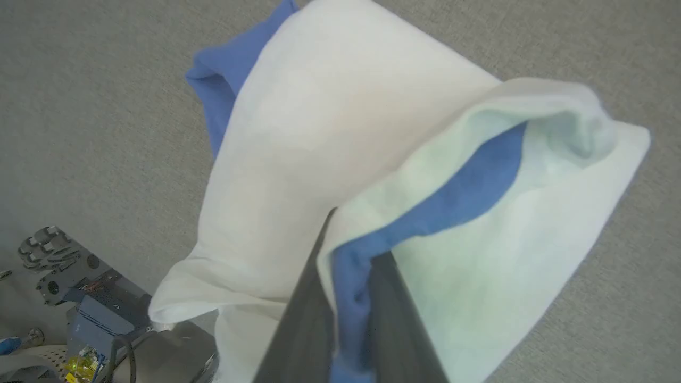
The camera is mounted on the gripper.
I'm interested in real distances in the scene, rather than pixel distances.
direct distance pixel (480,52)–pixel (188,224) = 184 mm
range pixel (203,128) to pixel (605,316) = 239 mm
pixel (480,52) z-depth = 129 mm
